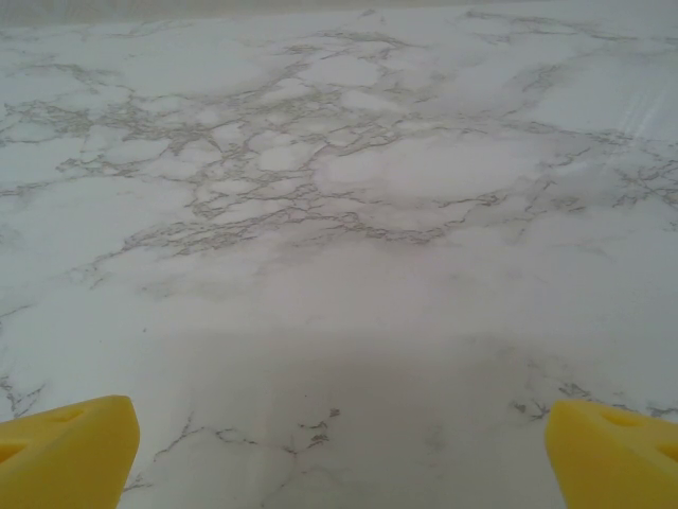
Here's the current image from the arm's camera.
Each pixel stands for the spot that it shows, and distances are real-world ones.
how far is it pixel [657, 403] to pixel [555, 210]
95 millimetres
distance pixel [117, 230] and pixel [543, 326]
208 millimetres
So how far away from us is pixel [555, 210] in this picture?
205 millimetres
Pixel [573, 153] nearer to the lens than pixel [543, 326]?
no
